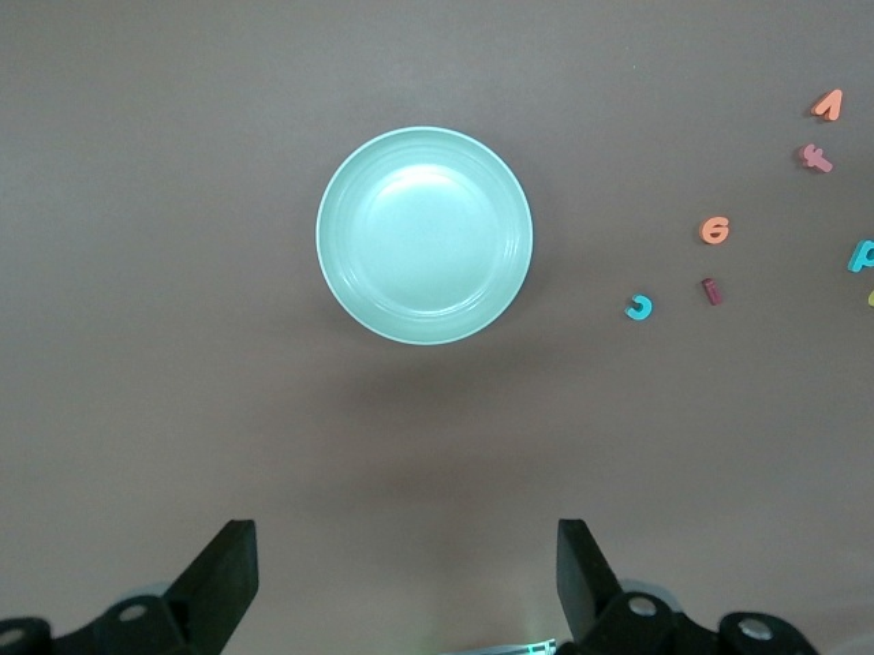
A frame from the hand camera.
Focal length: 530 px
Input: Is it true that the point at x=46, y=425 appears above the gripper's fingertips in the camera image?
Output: yes
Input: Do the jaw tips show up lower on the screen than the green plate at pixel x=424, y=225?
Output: yes
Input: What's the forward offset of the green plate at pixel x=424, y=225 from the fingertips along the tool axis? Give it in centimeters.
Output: 35 cm
